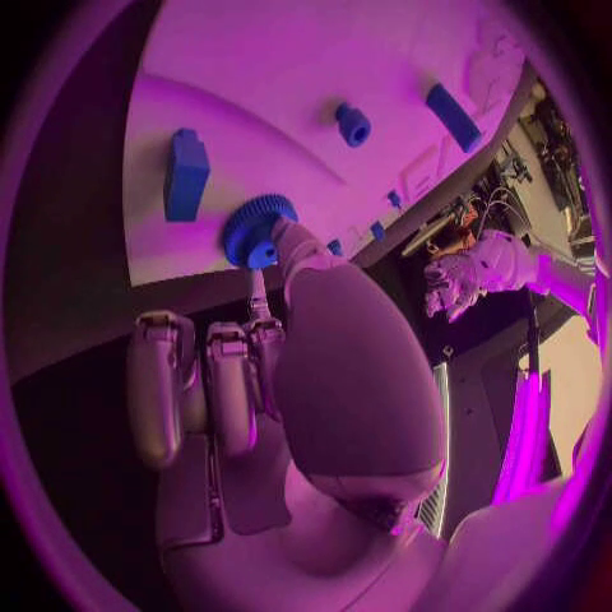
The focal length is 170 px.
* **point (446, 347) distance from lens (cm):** 202.7
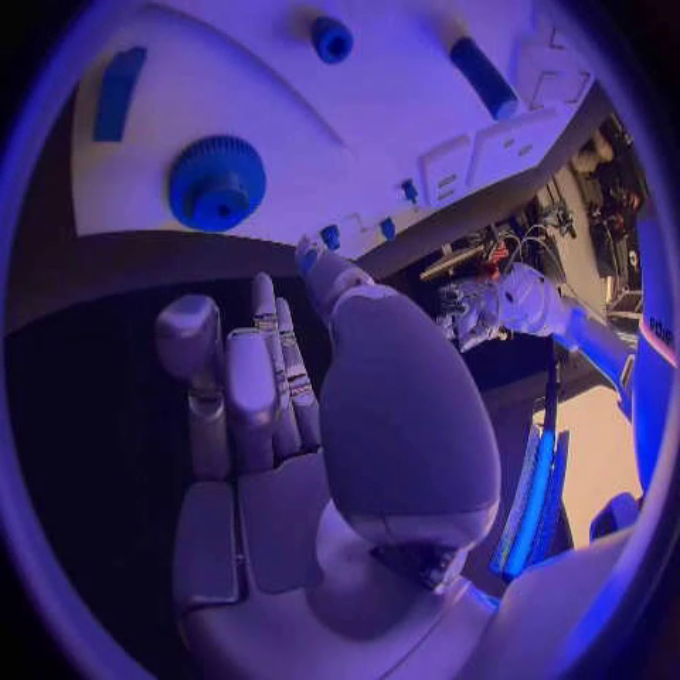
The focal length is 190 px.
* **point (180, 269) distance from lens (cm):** 15.1
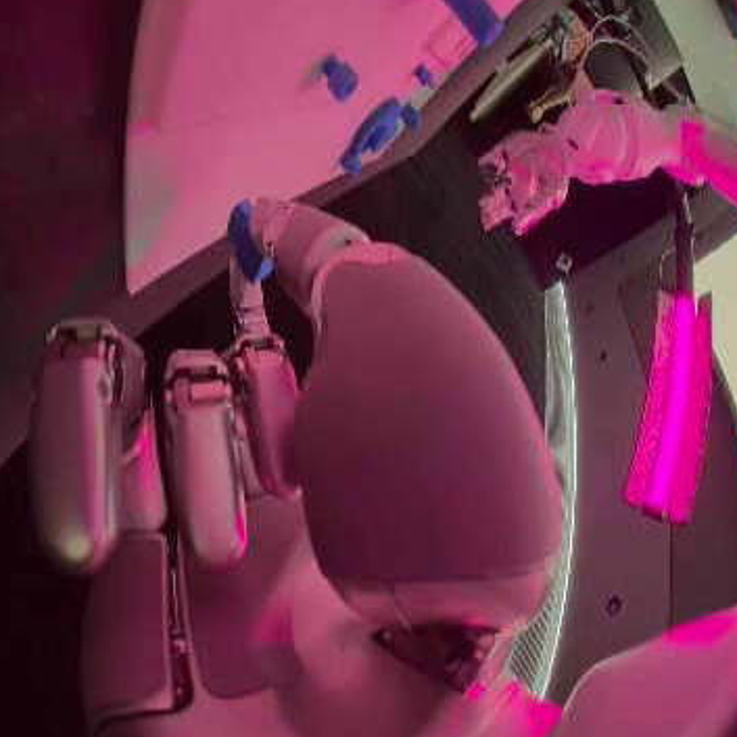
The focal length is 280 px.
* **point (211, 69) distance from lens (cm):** 5.2
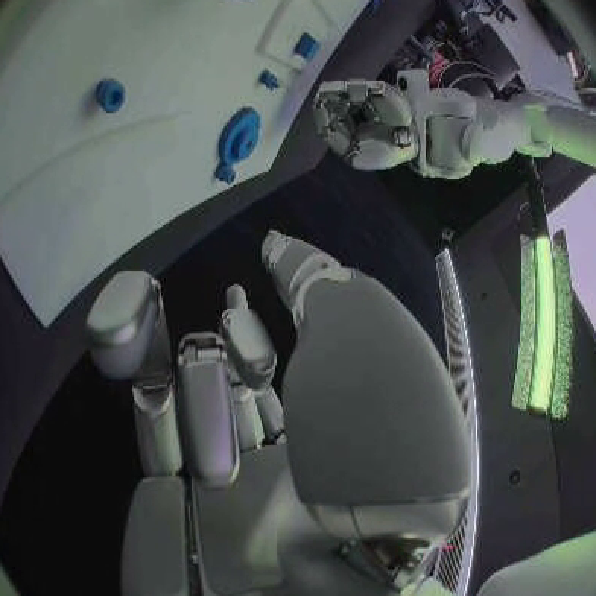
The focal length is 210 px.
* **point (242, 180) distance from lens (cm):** 31.8
